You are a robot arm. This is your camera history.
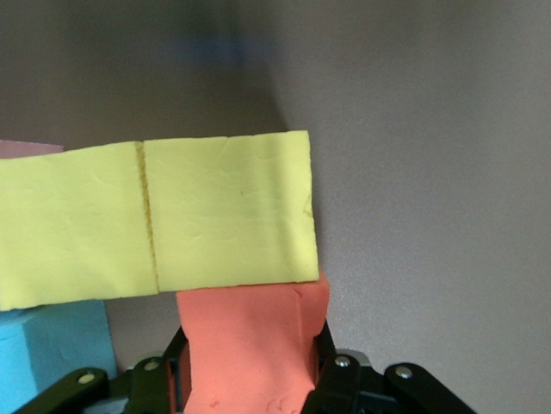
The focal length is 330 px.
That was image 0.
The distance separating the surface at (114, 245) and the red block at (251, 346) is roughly 67mm.
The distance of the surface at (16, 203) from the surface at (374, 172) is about 167mm.
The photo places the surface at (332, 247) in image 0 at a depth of 189mm.
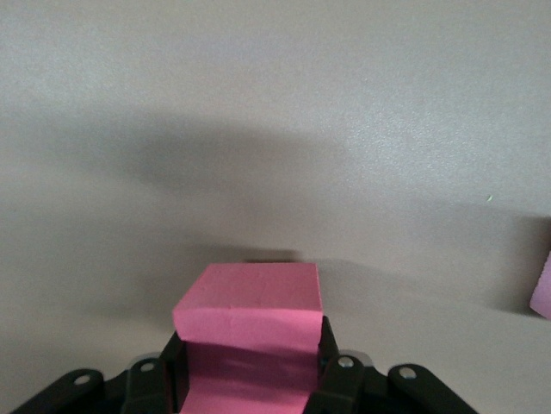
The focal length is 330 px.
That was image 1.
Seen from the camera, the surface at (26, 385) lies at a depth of 236mm.
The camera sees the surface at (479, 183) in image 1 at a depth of 191mm.
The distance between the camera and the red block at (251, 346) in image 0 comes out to 133mm.
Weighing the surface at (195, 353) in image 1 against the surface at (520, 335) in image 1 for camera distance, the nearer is the surface at (195, 353) in image 1.
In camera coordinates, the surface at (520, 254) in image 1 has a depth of 197mm.
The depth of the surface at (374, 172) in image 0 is 185mm.
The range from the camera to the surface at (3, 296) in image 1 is 224mm.
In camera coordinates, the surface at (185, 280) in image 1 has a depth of 214mm.
